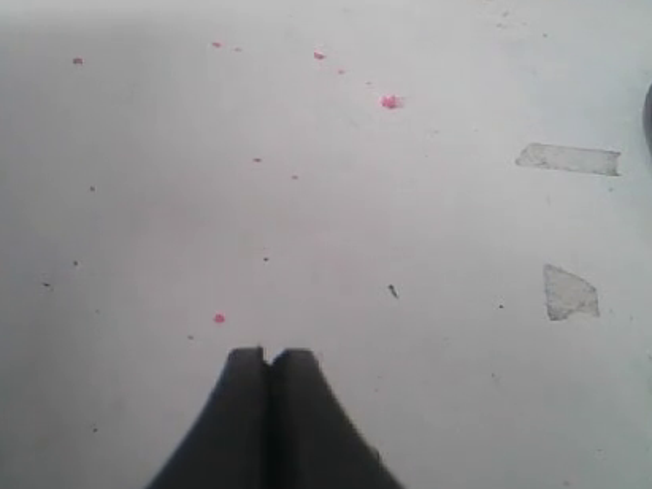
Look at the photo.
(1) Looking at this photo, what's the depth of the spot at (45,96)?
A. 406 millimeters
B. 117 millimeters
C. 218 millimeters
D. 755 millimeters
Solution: A
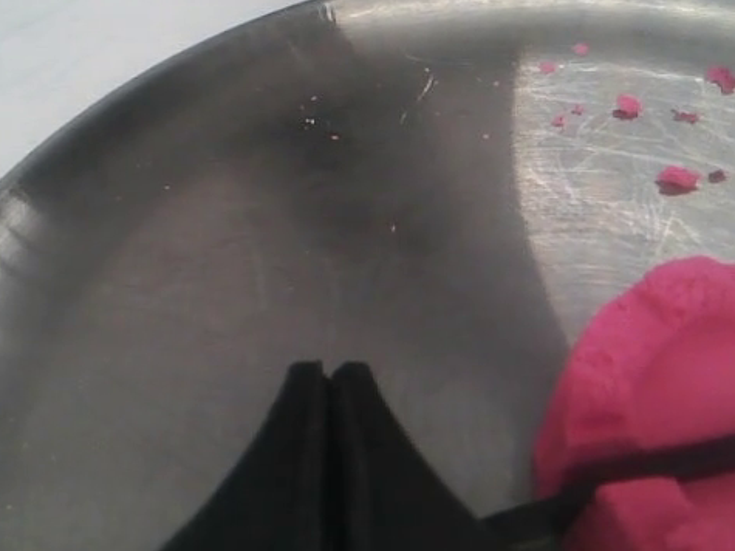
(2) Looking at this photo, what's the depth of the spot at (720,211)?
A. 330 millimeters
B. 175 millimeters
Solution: B
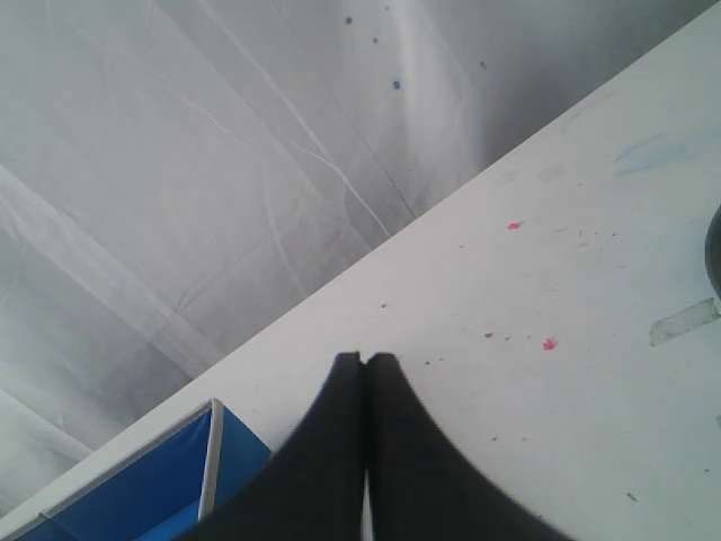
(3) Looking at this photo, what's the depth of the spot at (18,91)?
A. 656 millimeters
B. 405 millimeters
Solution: A
